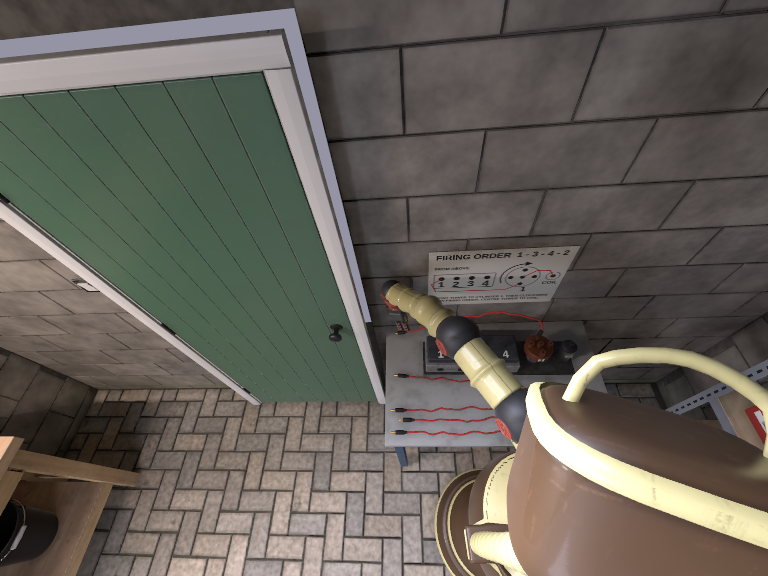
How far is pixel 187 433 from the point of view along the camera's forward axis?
2.256m

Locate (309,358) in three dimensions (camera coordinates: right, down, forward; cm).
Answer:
(-36.8, 34.9, 169.7)

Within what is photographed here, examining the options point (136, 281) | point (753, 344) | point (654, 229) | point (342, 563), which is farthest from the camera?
point (342, 563)

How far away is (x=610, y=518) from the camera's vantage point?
192mm

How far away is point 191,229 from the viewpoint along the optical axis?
0.970 m

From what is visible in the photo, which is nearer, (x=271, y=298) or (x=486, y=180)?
(x=486, y=180)

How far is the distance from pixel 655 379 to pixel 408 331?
5.585 feet

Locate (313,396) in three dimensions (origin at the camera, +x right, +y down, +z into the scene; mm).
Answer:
(-450, 692, 2191)

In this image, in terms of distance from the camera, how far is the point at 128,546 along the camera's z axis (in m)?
1.916

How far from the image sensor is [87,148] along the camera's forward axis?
30.15 inches

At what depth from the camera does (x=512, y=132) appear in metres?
0.825

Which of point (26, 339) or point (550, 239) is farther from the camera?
point (26, 339)

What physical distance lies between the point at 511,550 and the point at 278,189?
2.734 feet

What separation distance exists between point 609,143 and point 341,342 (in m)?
1.186

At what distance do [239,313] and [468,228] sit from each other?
922mm

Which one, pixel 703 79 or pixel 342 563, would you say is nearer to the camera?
pixel 703 79

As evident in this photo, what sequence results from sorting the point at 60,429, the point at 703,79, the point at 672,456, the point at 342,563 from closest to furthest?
the point at 672,456, the point at 703,79, the point at 342,563, the point at 60,429

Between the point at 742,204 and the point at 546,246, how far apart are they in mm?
525

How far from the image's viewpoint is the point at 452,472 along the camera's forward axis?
1.983 meters

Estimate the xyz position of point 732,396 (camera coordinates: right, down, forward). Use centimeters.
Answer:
(122.1, 38.0, 120.3)

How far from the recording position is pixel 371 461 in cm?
205.1

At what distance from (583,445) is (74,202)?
1.199 m

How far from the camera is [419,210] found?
103.3cm
